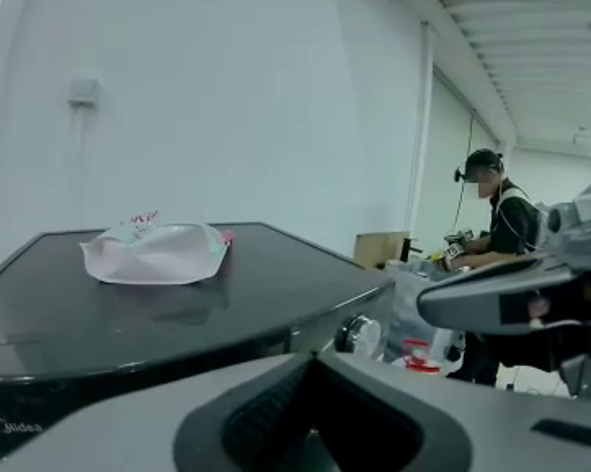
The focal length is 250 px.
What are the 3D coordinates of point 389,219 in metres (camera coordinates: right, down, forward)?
(0.658, -0.113, 1.646)

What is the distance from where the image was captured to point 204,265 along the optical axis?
30.7 centimetres

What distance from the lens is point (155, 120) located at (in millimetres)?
727

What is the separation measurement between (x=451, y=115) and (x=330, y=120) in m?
2.022

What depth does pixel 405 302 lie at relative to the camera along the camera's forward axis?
144.8 cm

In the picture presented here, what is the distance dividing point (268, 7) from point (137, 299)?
1.186 meters

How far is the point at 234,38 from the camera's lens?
78.3 centimetres

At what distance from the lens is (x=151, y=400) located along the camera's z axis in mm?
67

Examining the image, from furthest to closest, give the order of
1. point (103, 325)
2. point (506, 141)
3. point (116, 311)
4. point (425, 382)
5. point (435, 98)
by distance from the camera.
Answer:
point (506, 141) > point (435, 98) > point (116, 311) > point (103, 325) > point (425, 382)

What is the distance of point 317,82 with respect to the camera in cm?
104.1

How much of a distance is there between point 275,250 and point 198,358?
1.043ft

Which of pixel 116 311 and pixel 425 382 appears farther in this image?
pixel 116 311

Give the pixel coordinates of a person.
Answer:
[490,211]

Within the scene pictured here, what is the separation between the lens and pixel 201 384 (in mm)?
81

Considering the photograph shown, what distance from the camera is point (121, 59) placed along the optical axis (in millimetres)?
605

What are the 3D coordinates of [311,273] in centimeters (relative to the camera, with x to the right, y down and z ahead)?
(2.4, 5.9, 38.1)

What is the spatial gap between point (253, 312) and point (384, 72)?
1.617 m

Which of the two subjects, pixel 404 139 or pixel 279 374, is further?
pixel 404 139
